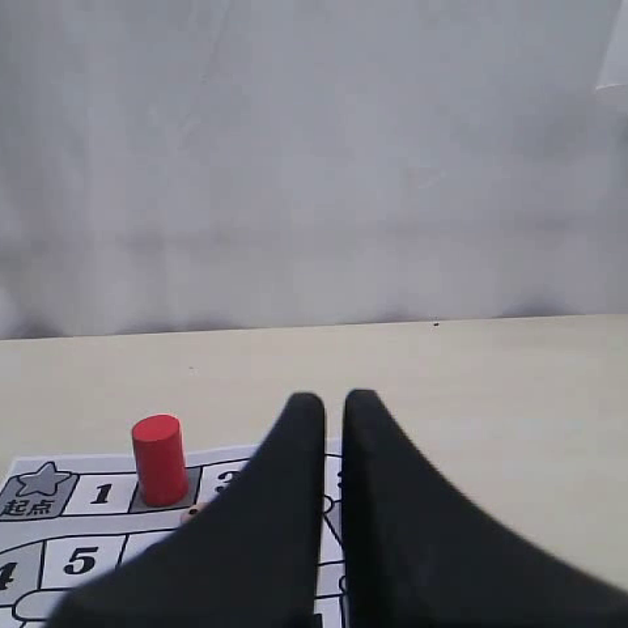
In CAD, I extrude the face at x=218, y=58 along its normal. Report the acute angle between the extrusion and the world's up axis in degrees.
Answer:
86
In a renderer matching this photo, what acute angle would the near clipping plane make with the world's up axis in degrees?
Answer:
23
